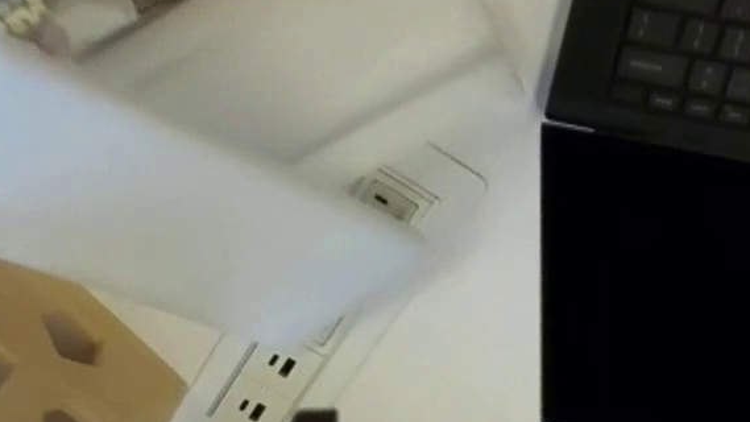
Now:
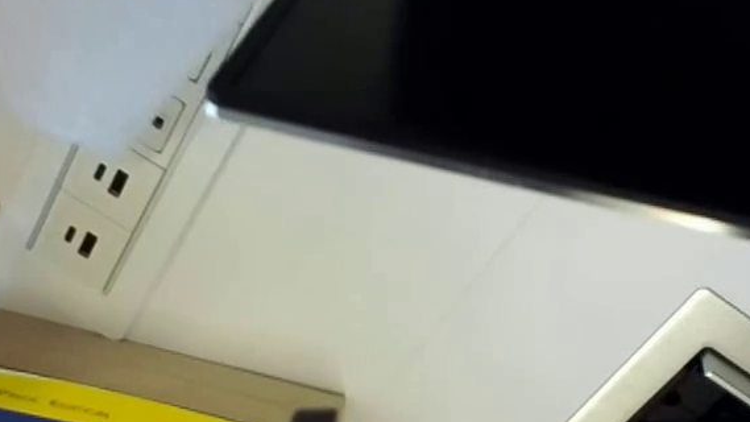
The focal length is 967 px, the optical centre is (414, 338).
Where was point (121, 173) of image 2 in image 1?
[291, 360]
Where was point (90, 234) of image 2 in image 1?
[260, 404]
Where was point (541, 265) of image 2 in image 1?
hidden
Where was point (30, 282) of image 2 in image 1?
out of view
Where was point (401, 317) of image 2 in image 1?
out of view
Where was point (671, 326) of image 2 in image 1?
out of view
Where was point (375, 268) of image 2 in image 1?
out of view
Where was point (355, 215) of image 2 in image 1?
[468, 387]
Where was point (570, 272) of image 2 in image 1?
hidden
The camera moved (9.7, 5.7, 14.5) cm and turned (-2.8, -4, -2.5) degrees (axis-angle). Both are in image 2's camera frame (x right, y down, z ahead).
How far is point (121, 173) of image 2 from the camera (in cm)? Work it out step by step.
Match in image 1: (291, 360)
Lens distortion: small
Without the rotation = (291, 360) rotated by (2.8, 4, 2.5) degrees = (359, 309)
Parallax in x = 359 − 121 = 238 px
Pixels from centre = 359 − 414 = -55 px
Depth = (focal length × move right − pixels from centre × move ahead) ÷ parallax = (967 × 9.7 − (-55) × 14.5) ÷ 238 = (9379.9 − (-797.5)) ÷ 238 = 10177.4 ÷ 238 = 42.8 cm
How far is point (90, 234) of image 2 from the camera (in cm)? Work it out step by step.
Match in image 1: (260, 404)
Lens distortion: small
Without the rotation = (260, 404) rotated by (2.8, 4, 2.5) degrees = (327, 351)
Parallax in x = 327 − 90 = 237 px
Pixels from centre = 327 − 414 = -87 px
Depth = (focal length × move right − pixels from centre × move ahead) ÷ parallax = (967 × 9.7 − (-87) × 14.5) ÷ 237 = (9379.9 − (-1261.5)) ÷ 237 = 10641.4 ÷ 237 = 44.9 cm
